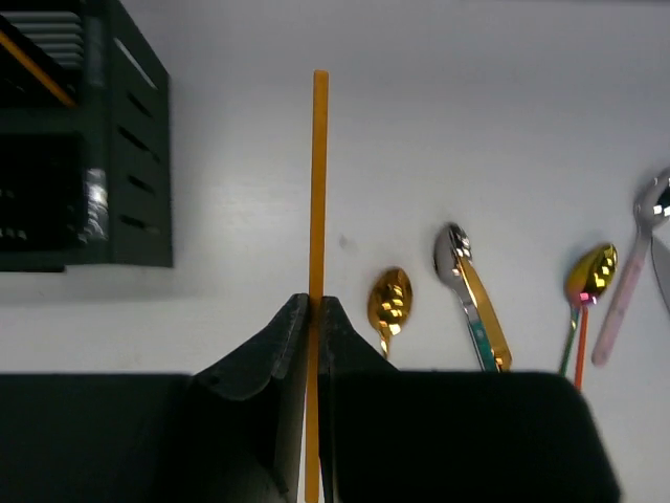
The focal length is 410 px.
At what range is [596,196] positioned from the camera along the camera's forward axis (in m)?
0.426

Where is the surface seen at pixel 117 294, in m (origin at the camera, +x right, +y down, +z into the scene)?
(-0.203, 0.035, 0.386)

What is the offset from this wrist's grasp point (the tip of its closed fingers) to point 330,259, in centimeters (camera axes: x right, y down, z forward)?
(0.5, -1.6, 25.3)

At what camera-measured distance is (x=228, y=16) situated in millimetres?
421

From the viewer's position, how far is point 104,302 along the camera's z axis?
0.385m

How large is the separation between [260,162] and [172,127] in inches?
3.66

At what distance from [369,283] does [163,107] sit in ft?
0.834

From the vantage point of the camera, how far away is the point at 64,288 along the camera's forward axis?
0.384 meters

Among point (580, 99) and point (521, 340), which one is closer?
point (521, 340)

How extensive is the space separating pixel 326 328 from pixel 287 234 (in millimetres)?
305

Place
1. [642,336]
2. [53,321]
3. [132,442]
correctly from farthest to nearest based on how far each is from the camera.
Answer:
[642,336] → [53,321] → [132,442]

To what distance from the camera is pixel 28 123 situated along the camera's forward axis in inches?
10.63

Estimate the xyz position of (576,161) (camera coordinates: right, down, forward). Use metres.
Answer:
(0.259, -0.101, 0.428)

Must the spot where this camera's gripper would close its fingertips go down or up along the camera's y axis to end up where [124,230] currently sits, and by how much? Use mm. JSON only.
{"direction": "up", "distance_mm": 36}

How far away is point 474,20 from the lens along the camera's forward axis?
1.440 feet

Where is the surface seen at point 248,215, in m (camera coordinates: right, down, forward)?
(-0.081, -0.042, 0.401)

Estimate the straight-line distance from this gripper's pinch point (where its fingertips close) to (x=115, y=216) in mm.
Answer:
190

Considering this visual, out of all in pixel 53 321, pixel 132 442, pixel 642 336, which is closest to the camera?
pixel 132 442

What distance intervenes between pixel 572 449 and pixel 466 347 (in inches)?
15.60

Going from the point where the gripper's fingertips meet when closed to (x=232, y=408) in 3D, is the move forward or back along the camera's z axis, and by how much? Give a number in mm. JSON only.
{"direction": "back", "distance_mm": 100}

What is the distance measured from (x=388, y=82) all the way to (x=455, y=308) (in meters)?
0.242

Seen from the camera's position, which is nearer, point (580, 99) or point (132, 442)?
point (132, 442)

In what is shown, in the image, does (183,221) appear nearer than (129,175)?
No

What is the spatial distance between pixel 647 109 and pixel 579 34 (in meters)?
0.111

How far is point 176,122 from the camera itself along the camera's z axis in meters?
0.405

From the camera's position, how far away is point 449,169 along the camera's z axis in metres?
0.419

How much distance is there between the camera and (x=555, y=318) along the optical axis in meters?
0.410
